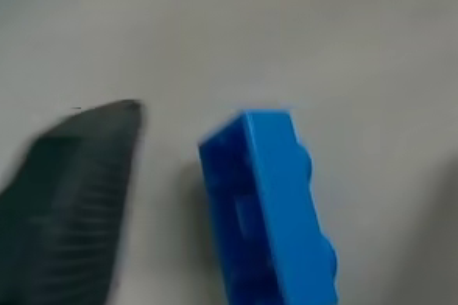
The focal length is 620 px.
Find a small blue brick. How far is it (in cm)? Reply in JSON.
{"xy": [274, 254], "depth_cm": 9.1}
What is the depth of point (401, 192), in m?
0.111
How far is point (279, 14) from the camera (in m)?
0.122
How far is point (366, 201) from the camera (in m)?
0.110
